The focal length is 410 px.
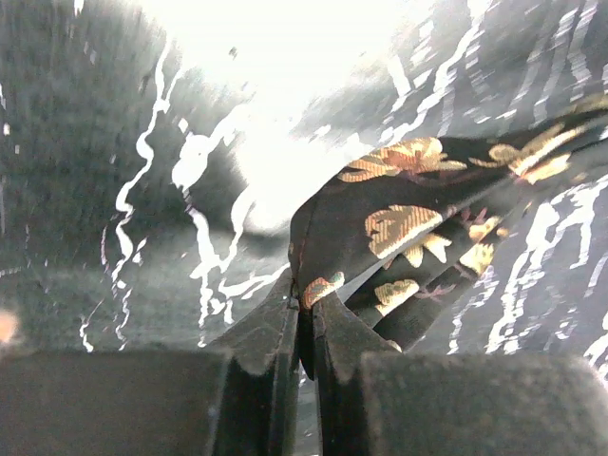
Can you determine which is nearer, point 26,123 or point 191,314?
point 26,123

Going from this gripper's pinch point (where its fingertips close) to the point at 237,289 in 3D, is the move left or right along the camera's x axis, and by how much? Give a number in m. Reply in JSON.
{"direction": "left", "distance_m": 0.032}

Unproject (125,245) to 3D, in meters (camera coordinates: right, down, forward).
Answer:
(-0.073, 0.007, 0.168)

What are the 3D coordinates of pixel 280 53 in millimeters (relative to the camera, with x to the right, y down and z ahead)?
(-9, -68, 160)

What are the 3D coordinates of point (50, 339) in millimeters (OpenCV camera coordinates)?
(-106, 47, 173)

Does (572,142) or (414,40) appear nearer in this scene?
(414,40)

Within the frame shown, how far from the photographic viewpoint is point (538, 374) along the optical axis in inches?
1.26

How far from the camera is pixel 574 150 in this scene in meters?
0.245

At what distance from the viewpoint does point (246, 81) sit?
0.159m

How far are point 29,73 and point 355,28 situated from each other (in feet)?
0.389

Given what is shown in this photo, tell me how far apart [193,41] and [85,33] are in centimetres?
3.4

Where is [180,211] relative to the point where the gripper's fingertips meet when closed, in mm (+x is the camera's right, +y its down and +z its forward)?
(-51, -26, 22)

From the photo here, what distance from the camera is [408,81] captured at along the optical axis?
184 mm

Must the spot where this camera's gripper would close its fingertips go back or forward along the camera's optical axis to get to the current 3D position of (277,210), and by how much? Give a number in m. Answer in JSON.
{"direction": "forward", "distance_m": 0.037}

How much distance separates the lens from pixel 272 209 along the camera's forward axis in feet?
0.608

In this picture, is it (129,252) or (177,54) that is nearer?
(177,54)

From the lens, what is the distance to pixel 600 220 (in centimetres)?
28.2

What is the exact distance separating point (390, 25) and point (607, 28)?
134 mm

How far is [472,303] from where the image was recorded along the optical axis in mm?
266

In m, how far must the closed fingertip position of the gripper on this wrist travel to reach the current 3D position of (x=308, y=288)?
0.025

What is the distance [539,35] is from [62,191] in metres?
0.226

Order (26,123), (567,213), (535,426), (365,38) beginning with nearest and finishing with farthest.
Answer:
(535,426) < (26,123) < (365,38) < (567,213)

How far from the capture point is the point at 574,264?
0.291m

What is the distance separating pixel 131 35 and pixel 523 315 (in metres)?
0.297

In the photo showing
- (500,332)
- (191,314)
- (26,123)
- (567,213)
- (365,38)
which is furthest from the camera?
(500,332)

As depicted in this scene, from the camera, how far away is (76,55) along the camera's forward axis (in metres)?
0.136

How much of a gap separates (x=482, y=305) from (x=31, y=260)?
253mm
